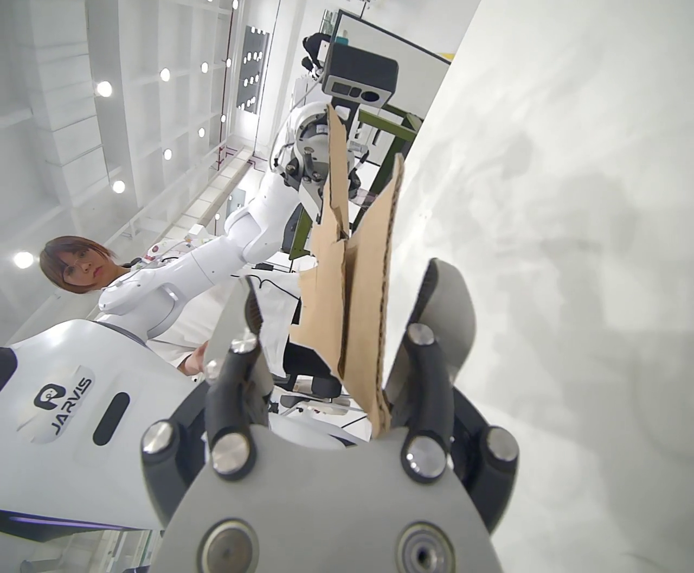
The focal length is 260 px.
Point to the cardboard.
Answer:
(362, 305)

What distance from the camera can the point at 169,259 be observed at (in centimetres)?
82.8

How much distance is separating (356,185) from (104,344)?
1.466 ft

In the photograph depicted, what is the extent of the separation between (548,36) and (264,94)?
6.435 meters

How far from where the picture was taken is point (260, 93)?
5.410 meters

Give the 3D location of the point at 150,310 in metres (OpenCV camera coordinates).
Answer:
(-0.391, 0.089, 0.502)

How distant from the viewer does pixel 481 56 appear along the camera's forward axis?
14.68 inches

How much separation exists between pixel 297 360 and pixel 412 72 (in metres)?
1.359

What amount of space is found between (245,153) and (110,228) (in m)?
3.341

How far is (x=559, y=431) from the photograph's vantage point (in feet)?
0.568

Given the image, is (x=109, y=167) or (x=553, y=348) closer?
(x=553, y=348)

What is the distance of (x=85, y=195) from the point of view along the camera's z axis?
3.773 m

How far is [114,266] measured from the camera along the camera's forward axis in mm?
750

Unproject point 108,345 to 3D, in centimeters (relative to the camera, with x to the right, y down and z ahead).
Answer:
(-36.6, 12.3, 37.4)

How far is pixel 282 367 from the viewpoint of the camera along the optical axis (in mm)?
805

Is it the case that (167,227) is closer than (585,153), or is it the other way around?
(585,153)

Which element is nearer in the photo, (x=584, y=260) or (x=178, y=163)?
(x=584, y=260)

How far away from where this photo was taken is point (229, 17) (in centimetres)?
480.0
